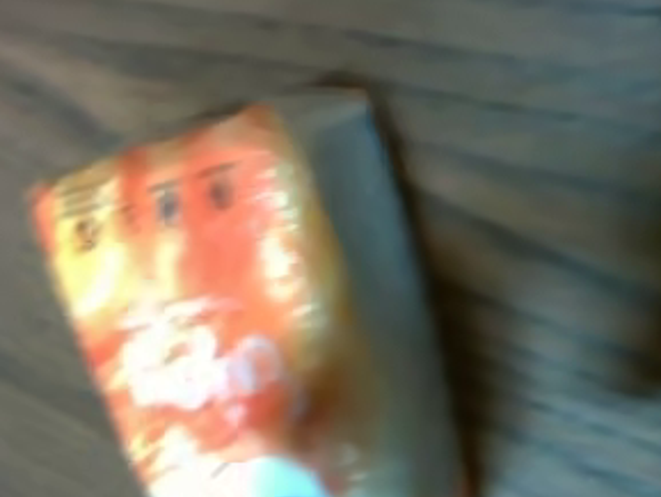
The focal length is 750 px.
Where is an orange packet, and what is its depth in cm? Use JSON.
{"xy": [225, 239], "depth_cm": 9.3}
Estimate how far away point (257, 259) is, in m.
0.093
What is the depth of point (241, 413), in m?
0.100
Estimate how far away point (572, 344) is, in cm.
10.9
